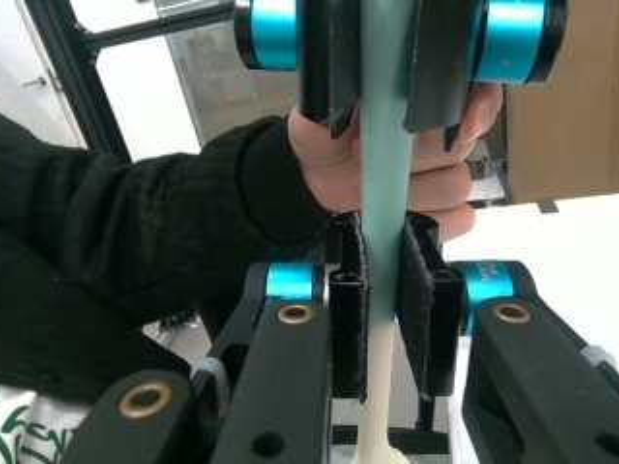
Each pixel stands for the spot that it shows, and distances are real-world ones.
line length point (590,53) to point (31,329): 6.2 ft
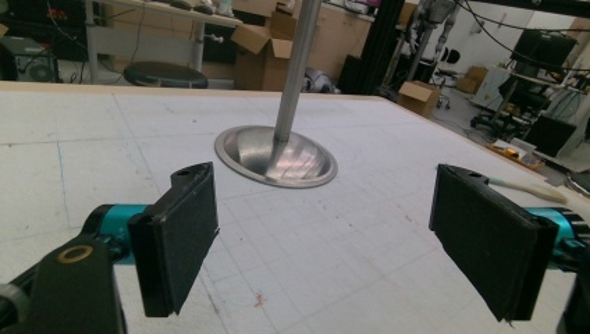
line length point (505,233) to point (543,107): 13.3 ft
